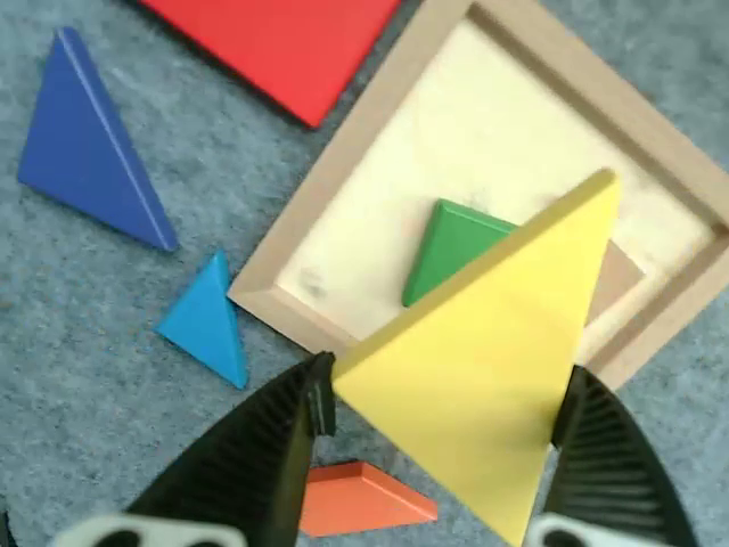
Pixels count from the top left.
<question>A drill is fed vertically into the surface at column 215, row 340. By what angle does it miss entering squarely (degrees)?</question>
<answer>4 deg</answer>
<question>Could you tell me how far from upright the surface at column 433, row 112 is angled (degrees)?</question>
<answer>86 deg</answer>
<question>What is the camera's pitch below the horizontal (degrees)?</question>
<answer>69 deg</answer>
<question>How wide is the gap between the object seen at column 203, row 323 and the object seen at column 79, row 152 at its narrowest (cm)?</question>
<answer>1.1 cm</answer>
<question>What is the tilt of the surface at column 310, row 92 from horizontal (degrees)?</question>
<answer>2 deg</answer>
